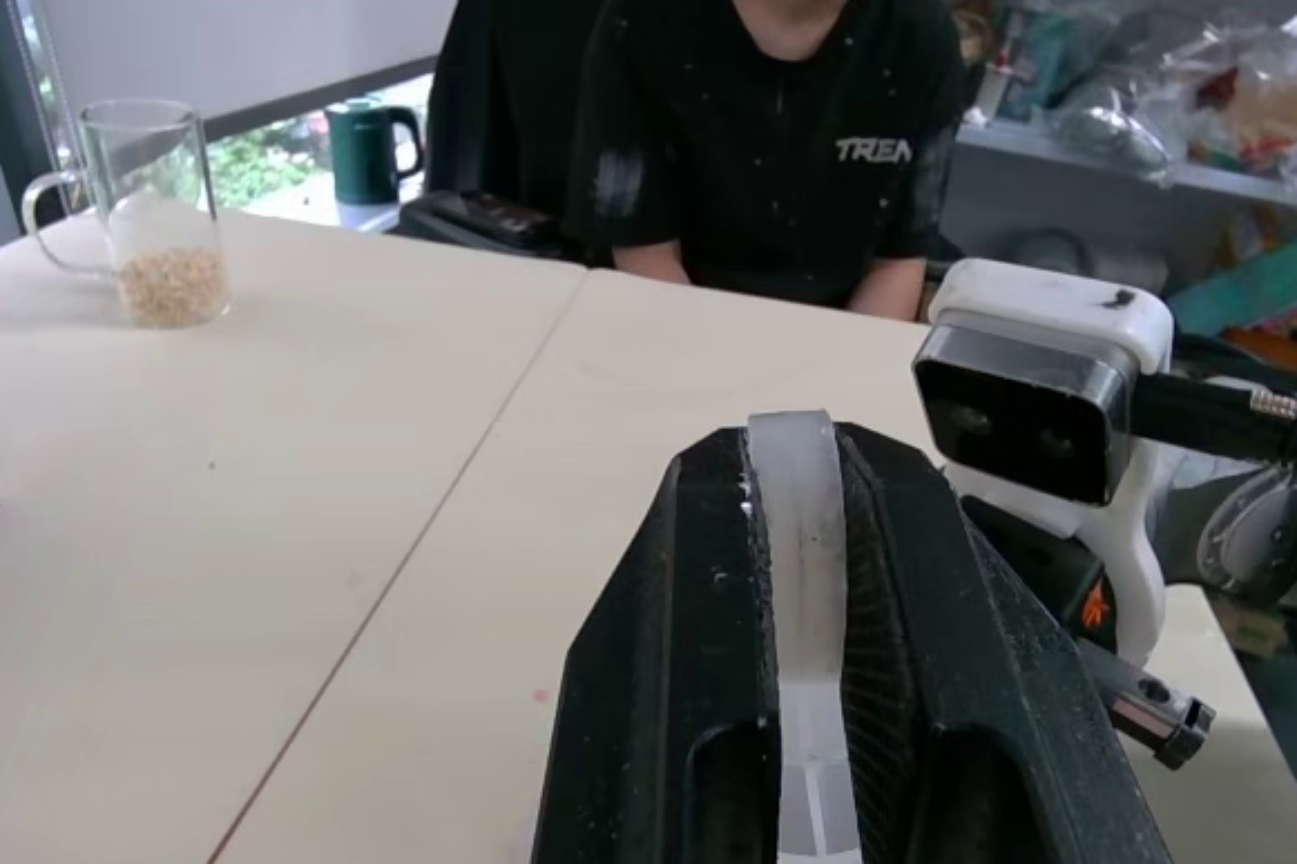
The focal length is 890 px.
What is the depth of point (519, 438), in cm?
47.2
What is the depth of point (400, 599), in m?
0.366
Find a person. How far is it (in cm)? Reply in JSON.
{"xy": [769, 117], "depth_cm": 90.2}
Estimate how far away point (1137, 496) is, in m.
0.198
